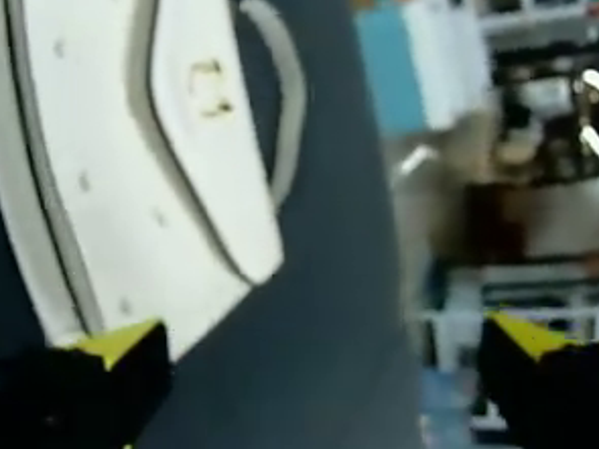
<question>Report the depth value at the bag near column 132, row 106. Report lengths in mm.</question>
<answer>151 millimetres</answer>
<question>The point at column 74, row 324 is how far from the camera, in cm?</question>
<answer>18.0 centimetres</answer>
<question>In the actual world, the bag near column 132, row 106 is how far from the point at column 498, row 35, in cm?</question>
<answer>298.2 centimetres</answer>
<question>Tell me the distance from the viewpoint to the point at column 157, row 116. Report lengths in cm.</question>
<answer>15.7 centimetres</answer>
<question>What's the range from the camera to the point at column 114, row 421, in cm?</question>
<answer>7.7 centimetres</answer>
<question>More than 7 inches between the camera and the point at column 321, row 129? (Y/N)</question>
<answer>Y</answer>
